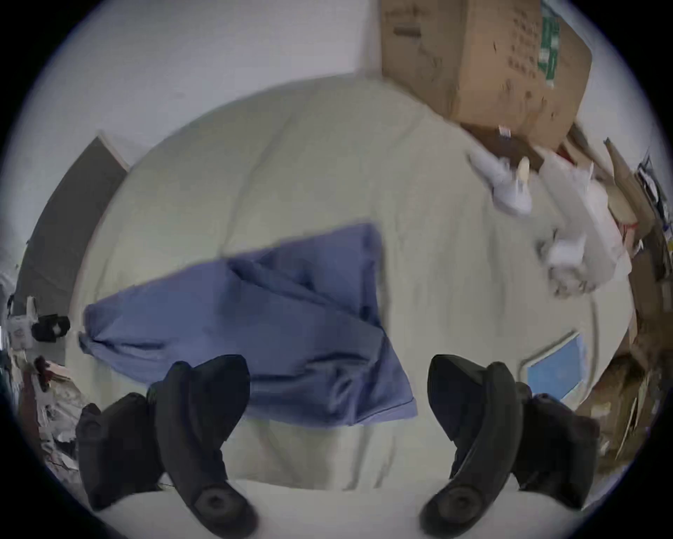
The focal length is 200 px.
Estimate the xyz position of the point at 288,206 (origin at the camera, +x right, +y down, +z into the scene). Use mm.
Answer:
(-63, -84, 249)

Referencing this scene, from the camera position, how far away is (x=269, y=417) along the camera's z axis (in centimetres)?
15.0

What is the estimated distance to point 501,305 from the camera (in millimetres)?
170

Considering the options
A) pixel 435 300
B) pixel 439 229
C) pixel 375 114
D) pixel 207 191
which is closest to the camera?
pixel 435 300

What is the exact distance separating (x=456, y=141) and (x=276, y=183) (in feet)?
1.161

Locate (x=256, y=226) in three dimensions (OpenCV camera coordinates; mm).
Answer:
(-103, -57, 241)

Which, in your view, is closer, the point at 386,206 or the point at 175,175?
the point at 386,206

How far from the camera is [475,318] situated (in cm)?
17.0

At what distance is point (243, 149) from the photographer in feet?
1.098

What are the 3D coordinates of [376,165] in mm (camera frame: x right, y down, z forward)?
(60, -157, 269)

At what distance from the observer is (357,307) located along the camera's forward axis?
189 mm

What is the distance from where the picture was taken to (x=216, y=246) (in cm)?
23.6

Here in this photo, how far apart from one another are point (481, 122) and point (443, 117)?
10.7cm

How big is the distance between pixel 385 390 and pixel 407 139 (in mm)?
383

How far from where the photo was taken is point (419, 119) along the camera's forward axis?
0.337m

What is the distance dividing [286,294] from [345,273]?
0.065m

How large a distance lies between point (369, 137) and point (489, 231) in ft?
0.834

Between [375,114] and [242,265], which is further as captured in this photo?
[375,114]

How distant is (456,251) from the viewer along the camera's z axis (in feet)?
0.667

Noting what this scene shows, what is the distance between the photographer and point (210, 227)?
0.252 metres

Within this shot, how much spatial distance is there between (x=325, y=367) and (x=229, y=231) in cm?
21.1

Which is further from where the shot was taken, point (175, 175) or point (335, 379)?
point (175, 175)

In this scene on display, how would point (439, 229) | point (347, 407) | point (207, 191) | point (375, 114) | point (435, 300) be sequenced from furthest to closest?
point (375, 114) → point (207, 191) → point (439, 229) → point (435, 300) → point (347, 407)
